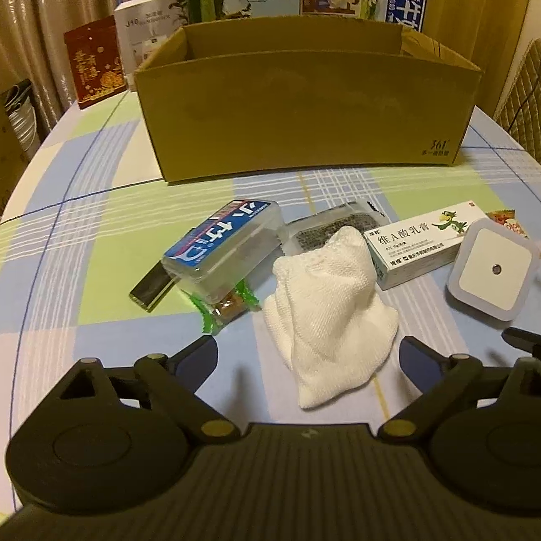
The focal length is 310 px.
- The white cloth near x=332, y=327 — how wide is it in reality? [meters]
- 0.071 m
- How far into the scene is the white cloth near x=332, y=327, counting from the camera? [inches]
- 6.5 in
